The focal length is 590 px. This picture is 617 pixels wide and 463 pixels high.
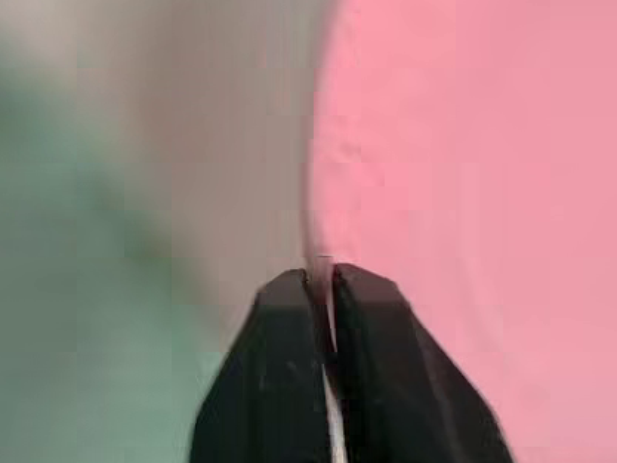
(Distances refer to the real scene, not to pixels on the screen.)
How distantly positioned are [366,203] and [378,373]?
0.05m

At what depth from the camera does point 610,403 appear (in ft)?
0.45

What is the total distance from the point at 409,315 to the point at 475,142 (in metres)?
0.06

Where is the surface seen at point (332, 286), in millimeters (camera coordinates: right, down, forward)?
(3, 8, 90)

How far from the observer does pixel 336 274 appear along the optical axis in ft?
0.30

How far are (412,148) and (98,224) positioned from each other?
0.08m

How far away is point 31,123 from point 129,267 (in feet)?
0.14

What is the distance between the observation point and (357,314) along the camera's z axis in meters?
0.08

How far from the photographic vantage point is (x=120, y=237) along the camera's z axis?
148mm

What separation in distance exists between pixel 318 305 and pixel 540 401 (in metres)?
0.07

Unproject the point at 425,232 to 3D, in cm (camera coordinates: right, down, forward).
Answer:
(2.4, 0.0, 12.1)

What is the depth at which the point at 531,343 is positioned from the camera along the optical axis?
13.2cm

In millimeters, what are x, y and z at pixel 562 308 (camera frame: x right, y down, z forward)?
(56, 17, 134)

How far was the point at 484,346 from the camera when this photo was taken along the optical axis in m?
0.13

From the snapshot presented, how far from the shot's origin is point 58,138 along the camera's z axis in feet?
0.47

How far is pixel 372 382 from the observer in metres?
0.07

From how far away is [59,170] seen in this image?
0.14 metres
